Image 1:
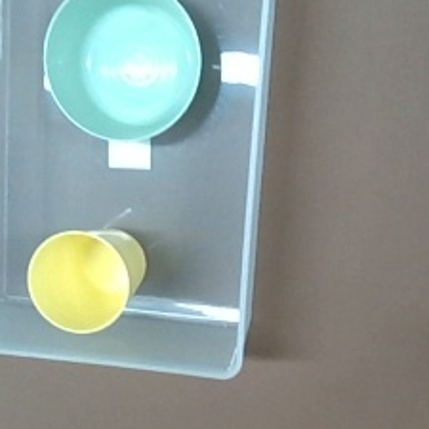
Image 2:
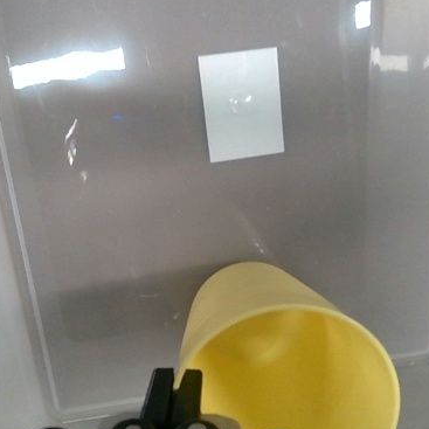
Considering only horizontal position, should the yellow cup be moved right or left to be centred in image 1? right
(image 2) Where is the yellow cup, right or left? right
